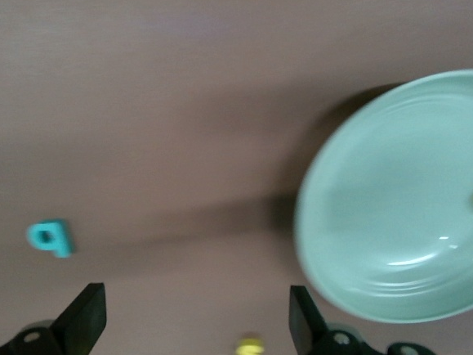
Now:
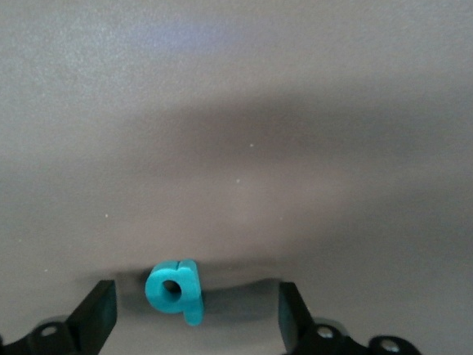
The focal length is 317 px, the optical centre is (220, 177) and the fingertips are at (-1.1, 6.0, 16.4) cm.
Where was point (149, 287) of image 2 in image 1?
[29, 234]
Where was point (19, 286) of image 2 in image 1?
out of view
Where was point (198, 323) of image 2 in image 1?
[66, 256]
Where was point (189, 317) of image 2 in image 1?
[57, 252]
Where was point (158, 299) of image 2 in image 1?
[36, 242]
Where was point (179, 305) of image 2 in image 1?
[50, 245]
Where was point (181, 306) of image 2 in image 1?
[52, 246]
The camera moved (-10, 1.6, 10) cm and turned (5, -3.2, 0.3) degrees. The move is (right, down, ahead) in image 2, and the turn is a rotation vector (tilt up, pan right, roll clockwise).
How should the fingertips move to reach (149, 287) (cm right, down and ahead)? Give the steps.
Same point in image 1: (29, 234)
Lens distortion: small
Corrected for the turn = (29, 234) rotated by (-5, 3.2, -0.3) degrees = (49, 262)
Shift in x = 49 - 149 = -100 px
Pixels from centre = 49 - 220 = -171 px
Depth = (focal length * move right - pixels from centre * move ahead) / shift = (317 * (-10) - (-171) * 10) / (-100) = (-3170 - (-1710)) / (-100) = -1460 / (-100) = 14.6 cm
Right of the camera = (x - centre x) * depth / focal length = (149 - 220) * 14.6 / 317 = -3.3 cm
Down from the camera = (y - centre y) * depth / focal length = (287 - 177) * 14.6 / 317 = 5.1 cm
From the fingertips = (right, down, depth) - fingertips = (-3.3, 5.1, 14.6) - (-1.1, 6.0, 16.4) = (-2.2, -0.9, -1.8) cm
Between the fingers? maybe
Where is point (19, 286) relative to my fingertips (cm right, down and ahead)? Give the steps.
Same point in image 1: out of view, so can't triangulate
Depth by eye ≈ 15.6 cm
Right of the camera ≈ -10.1 cm
Down from the camera ≈ 5.5 cm
From the fingertips = (right, down, depth) - fingertips = (-10.1, 5.5, 15.6) - (-1.1, 6.0, 16.4) = (-9.0, -0.5, -0.8) cm
Between the fingers? no
